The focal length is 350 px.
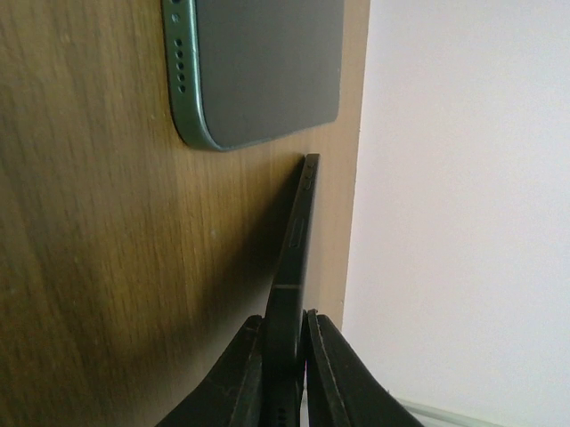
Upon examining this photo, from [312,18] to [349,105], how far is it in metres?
0.182

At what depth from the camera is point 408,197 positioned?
1.449 ft

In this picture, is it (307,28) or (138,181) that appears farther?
(307,28)

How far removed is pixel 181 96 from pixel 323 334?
0.203 feet

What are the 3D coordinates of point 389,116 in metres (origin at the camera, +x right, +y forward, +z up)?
(0.123, 0.416, 0.117)

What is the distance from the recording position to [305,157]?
0.194 m

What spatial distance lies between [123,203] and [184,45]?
1.36 inches

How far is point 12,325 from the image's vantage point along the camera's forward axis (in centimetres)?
5.1

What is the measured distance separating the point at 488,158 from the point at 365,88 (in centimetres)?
16.3

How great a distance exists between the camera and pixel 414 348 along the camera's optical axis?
1.701 feet

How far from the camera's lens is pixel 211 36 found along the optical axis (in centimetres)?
7.7

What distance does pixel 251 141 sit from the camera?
0.337 feet

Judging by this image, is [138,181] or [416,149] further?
[416,149]

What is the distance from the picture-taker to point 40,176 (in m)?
0.052

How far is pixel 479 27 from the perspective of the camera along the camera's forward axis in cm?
35.7

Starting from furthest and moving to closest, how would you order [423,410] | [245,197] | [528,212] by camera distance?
[423,410] → [528,212] → [245,197]

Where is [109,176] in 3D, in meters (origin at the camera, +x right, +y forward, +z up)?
(-0.033, 0.064, 0.007)
